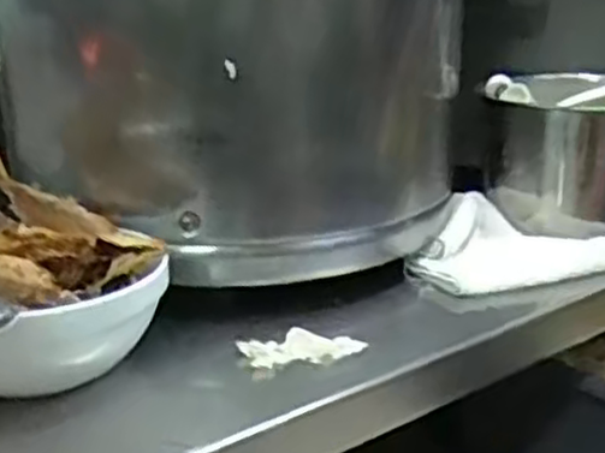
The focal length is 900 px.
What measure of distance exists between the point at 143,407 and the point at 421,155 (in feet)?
1.142

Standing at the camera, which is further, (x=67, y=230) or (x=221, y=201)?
(x=221, y=201)

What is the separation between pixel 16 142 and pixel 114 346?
0.239 meters

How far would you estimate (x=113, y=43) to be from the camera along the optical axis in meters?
0.673

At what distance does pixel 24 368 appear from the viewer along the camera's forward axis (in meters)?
0.506

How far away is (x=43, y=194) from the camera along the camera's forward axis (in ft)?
2.028

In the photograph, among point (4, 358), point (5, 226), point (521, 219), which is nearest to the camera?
point (4, 358)

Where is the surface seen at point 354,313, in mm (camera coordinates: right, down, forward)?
(39, 65, 673)

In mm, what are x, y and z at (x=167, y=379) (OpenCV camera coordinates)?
(-93, 106, 622)

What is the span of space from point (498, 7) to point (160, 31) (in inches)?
13.21

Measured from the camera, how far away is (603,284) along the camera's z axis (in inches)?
27.64

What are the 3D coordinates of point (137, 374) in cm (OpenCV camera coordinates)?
(-10.9, 9.8, 59.3)

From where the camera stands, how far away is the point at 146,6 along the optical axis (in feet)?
2.158

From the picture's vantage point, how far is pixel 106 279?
541mm

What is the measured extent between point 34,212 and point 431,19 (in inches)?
13.58

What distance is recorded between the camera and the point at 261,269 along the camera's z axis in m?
0.648

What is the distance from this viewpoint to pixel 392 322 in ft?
2.225

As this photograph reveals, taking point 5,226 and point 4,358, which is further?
point 5,226

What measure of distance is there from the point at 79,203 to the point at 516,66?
471 millimetres

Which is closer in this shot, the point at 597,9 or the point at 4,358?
the point at 4,358

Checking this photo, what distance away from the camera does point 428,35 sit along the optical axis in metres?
0.732

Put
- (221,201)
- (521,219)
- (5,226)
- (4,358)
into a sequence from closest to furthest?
(4,358) < (5,226) < (221,201) < (521,219)

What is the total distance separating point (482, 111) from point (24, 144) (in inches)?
14.90
